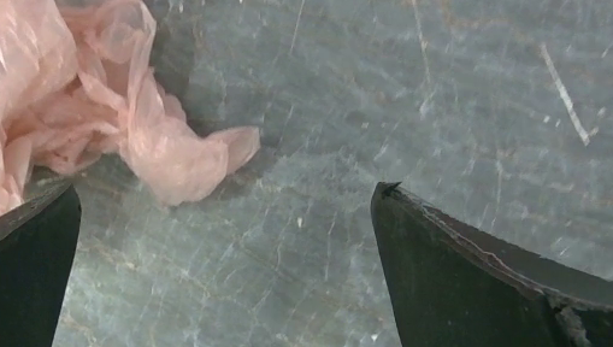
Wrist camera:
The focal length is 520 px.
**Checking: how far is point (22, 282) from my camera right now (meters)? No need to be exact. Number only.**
0.10

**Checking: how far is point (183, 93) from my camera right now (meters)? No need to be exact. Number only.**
0.33

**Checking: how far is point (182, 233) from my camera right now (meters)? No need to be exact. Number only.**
0.32

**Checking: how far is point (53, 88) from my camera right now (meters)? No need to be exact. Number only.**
0.23

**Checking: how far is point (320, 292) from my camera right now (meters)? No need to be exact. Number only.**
0.32

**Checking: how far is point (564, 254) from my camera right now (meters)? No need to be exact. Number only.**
0.34

